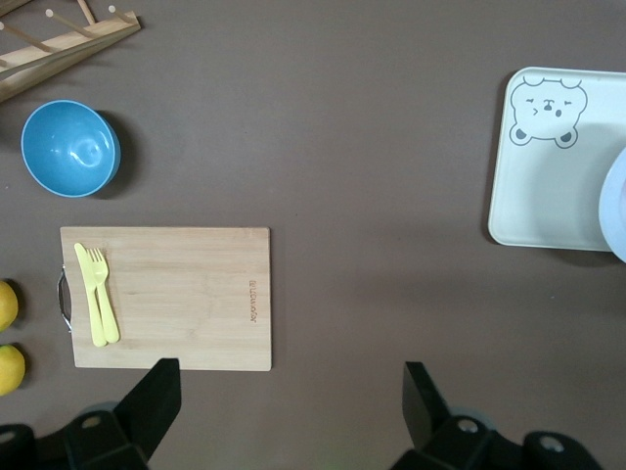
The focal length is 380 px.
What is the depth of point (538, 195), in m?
0.591
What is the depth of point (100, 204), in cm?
59.8
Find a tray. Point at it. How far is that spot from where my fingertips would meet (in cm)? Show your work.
Where the fingertips would meet: pixel (292, 382), depth ≈ 16.4 cm
Tray: pixel (563, 117), depth ≈ 57.2 cm
Ahead = object depth − fingertip depth = 57.2 − 16.4 = 40.8 cm
Right of the fingertips ≈ 38.8 cm
Down from the fingertips ≈ -24.8 cm
Straight-line distance = √(ahead² + right² + down²) = √(40.8² + 38.8² + (-24.8)²) = 61.5 cm
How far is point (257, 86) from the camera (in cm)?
56.9
